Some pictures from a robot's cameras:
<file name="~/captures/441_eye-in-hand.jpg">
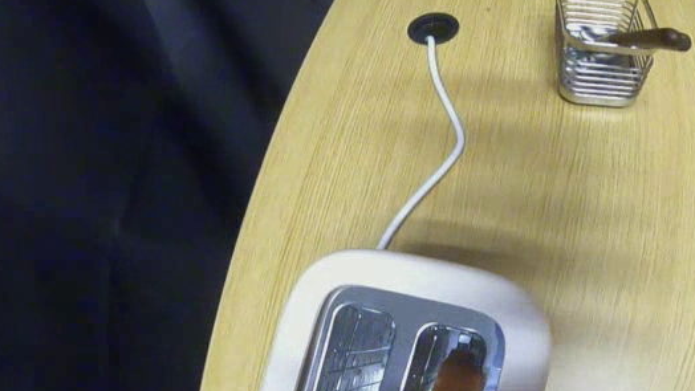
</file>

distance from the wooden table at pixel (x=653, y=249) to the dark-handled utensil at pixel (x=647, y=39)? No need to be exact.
Looks like 8 inches.
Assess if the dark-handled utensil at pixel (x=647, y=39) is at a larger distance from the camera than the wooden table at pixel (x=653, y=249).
No
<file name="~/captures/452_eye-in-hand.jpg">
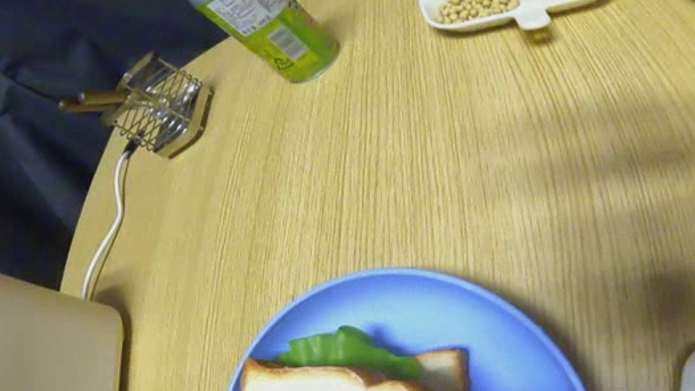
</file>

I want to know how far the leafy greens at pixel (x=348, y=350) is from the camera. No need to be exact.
It's about 7 inches away.
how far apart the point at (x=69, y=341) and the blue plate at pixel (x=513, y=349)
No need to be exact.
It's about 14 inches.
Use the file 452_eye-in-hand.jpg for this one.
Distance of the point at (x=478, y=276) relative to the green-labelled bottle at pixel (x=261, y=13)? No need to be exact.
Best guess: 11 inches.
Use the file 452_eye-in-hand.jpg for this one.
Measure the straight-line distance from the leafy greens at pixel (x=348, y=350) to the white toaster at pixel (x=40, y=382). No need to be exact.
Around 11 inches.
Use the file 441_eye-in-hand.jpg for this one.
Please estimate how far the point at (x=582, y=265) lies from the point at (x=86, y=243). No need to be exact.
Somewhere around 25 inches.
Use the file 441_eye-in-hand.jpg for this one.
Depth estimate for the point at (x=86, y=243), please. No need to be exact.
Close to 22 inches.
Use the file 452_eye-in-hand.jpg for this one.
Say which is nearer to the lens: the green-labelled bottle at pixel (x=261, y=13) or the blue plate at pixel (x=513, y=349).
The blue plate is nearer.
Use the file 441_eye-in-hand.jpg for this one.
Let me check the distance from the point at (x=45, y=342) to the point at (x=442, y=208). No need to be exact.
Estimated: 22 inches.
